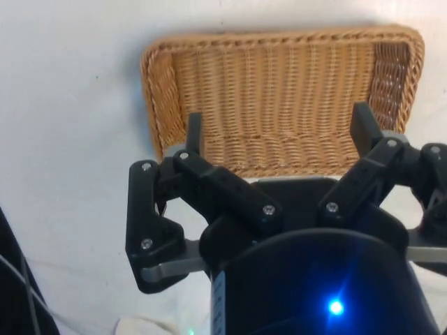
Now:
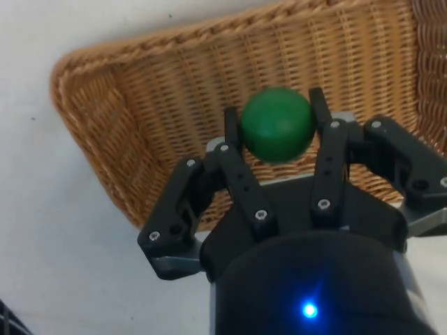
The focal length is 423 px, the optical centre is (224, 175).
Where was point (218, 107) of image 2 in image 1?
[238, 91]
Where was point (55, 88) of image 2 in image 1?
[146, 59]
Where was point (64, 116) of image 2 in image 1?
[145, 79]
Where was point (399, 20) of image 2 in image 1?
[366, 55]
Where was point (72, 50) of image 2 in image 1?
[145, 33]
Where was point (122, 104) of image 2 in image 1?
[172, 78]
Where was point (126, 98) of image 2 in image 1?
[175, 74]
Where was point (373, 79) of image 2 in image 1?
[342, 91]
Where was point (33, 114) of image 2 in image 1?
[99, 74]
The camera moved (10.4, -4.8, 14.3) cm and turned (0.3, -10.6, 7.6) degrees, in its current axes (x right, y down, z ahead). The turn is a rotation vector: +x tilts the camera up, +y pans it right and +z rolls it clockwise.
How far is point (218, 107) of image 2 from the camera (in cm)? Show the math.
Match in image 1: (238, 91)
Lens distortion: small
Corrected for the turn = (238, 91) rotated by (-0.3, 10.6, -7.6) degrees = (306, 85)
Disparity in x = 306 − 218 = 88 px
Pixels from centre = 306 − 224 = 82 px
Depth = (focal length × move right − pixels from centre × move ahead) / disparity = (423 × 10.4 − 82 × 14.3) / 88 = (4399.2 − 1172.6) / 88 = 3226.6 / 88 = 36.7 cm
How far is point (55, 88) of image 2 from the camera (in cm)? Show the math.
Match in image 1: (146, 59)
Lens distortion: small
Corrected for the turn = (146, 59) rotated by (-0.3, 10.6, -7.6) degrees = (211, 70)
Disparity in x = 211 − 55 = 156 px
Pixels from centre = 211 − 224 = -13 px
Depth = (focal length × move right − pixels from centre × move ahead) / disparity = (423 × 10.4 − (-13) × 14.3) / 156 = (4399.2 − (-185.9)) / 156 = 4585.1 / 156 = 29.4 cm
